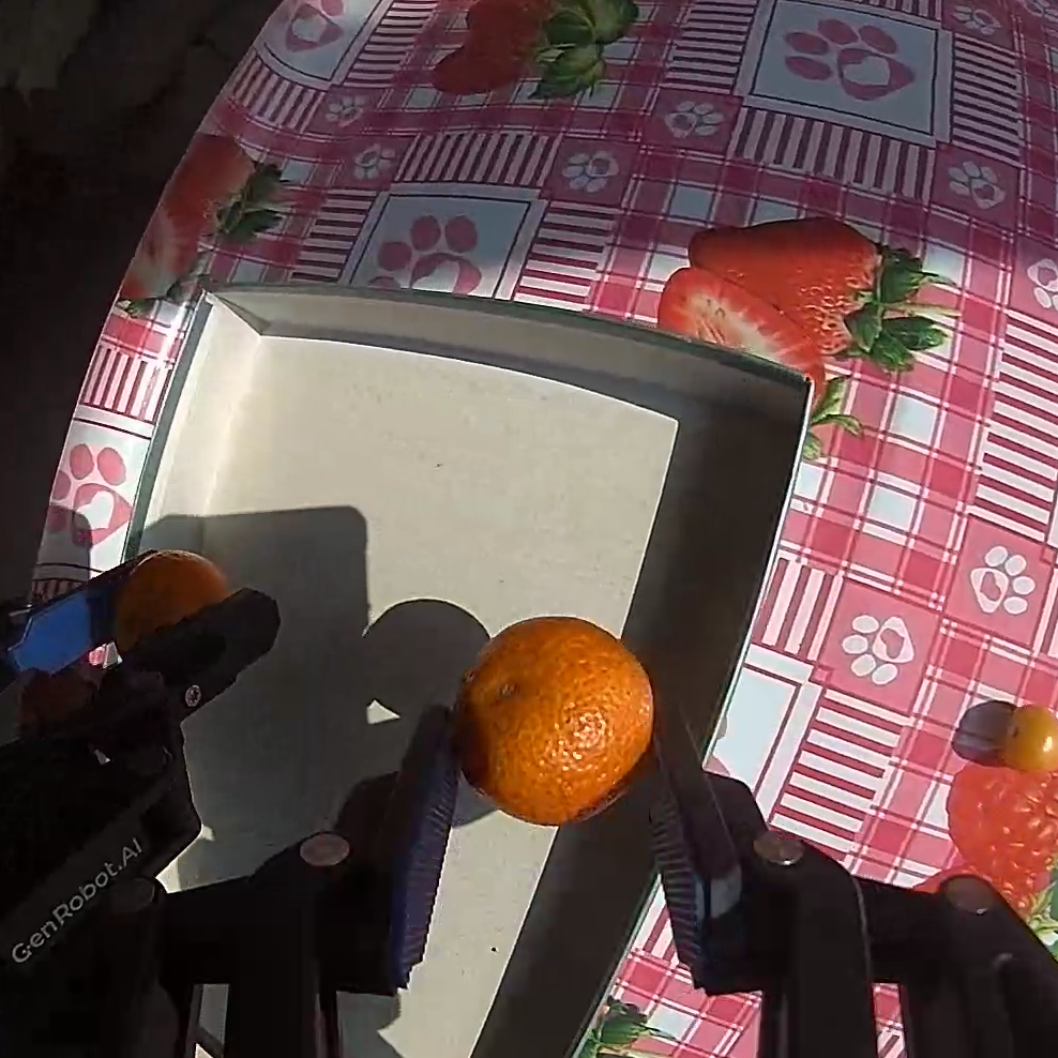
<question>If you walked around to the far side and faced the camera, would the tangerine at (554, 706) be on your left or right relative to the yellow-green tomato at (1036, 744)?</question>
<answer>right</answer>
<question>To make the tangerine at (554, 706)'s bounding box enclose the yellow-green tomato at (1036, 744) as well, do you extend it on the right or left side?</question>
<answer>right</answer>
